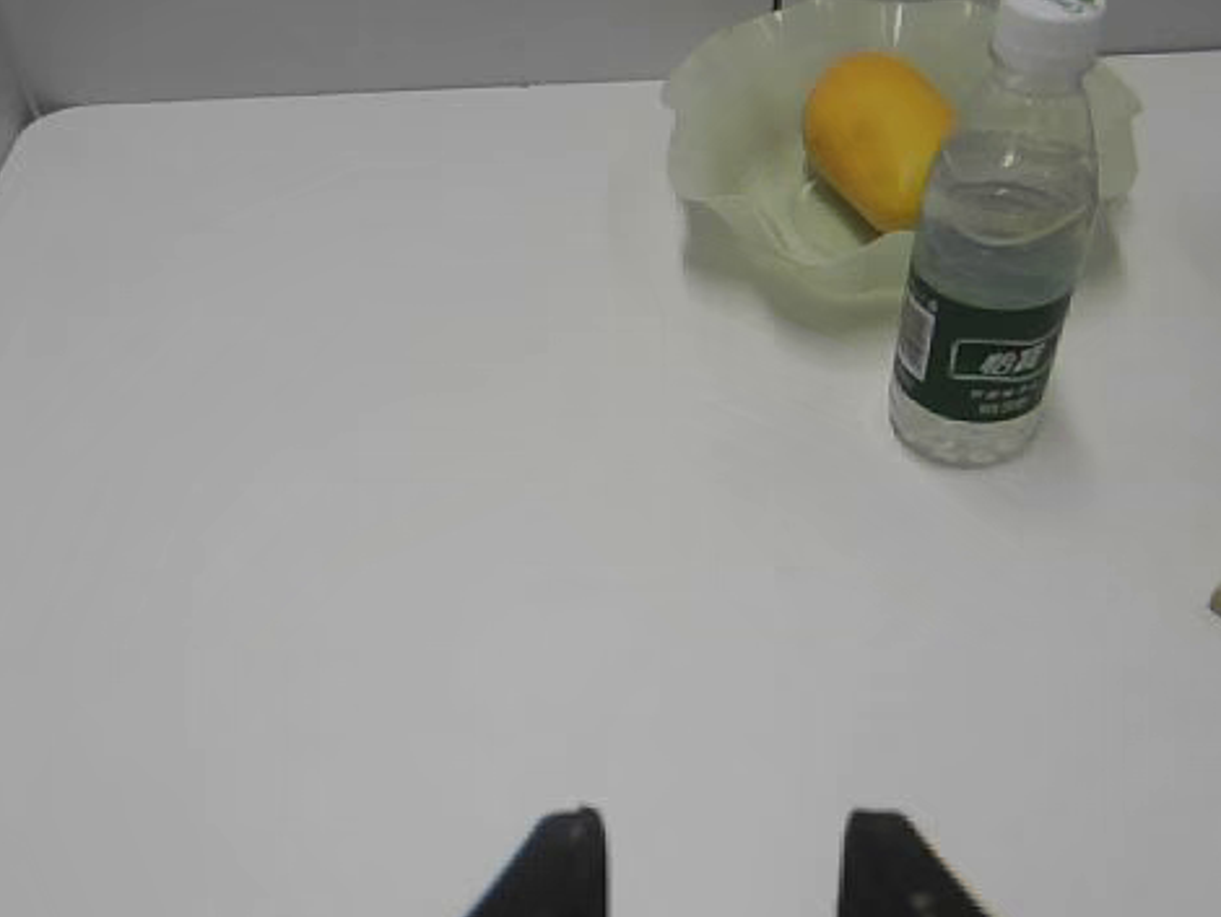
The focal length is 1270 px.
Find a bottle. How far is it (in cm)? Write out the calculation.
Location: (1006, 229)
Endpoints: (922, 203), (1090, 239)
Size in the image = √((1090 - 922)² + (239 - 203)²) = 172 px
Physical size ≈ 5.7 cm
Depth = focal length · physical size / size in the image = 1270 · 5.7 / 172 = 42.1 cm
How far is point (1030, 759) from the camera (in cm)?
40.5
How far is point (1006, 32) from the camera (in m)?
0.389
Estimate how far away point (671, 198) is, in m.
0.615
